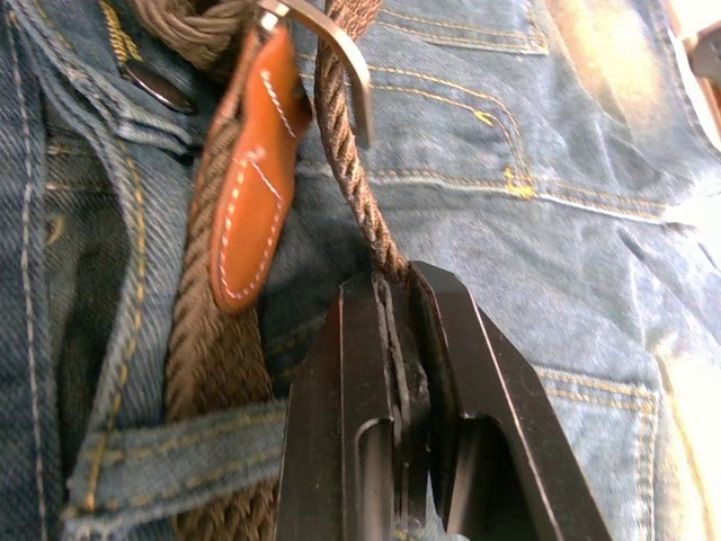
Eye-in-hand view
Question: Pixel [73, 76] is how far from the camera (centimeters)? No need to be exact.
Answer: 9 centimeters.

Question: Hey, which is nearer the camera, pixel [251, 441] or pixel [193, 104]?
Answer: Pixel [251, 441].

Question: From this vantage point, how far off is pixel [28, 381] (centimeters)? No need to be exact.
Answer: 8 centimeters.

